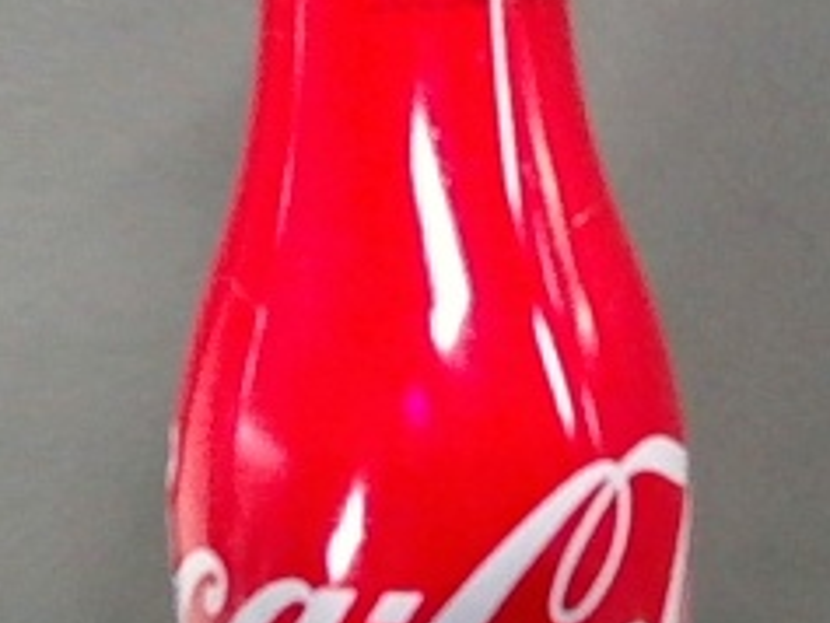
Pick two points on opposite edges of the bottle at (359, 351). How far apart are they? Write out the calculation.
Actual size: about 4.3 cm
Opposite edges: (190, 351), (663, 351)
Apparent size = 663 - 190 = 473 px
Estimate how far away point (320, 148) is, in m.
0.113
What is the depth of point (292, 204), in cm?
11.4
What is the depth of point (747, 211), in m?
0.244
